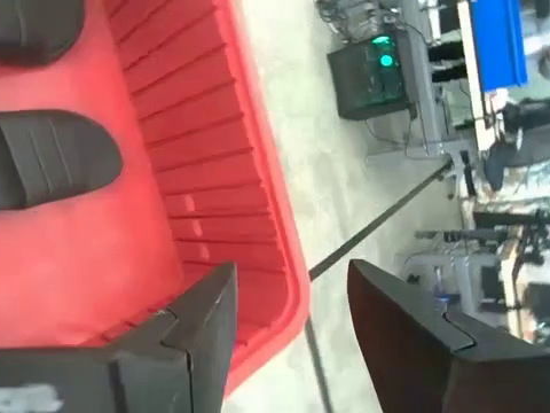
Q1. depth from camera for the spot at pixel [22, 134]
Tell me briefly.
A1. The spot at pixel [22, 134] appears at a camera distance of 33.2 cm.

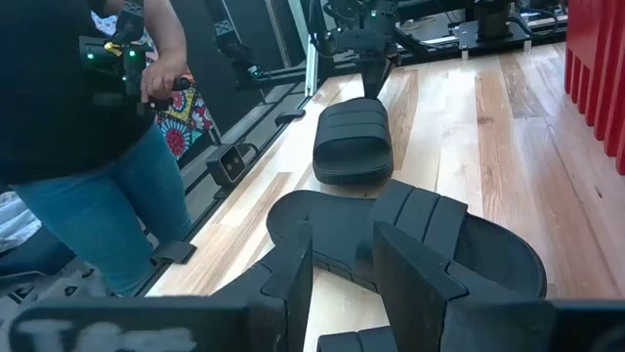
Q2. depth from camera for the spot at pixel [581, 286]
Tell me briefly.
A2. The spot at pixel [581, 286] appears at a camera distance of 22.1 cm.

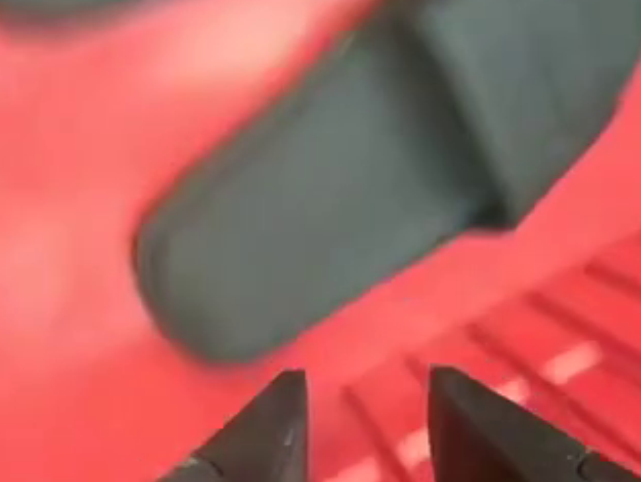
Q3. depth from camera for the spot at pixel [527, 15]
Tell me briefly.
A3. The spot at pixel [527, 15] appears at a camera distance of 23.3 cm.

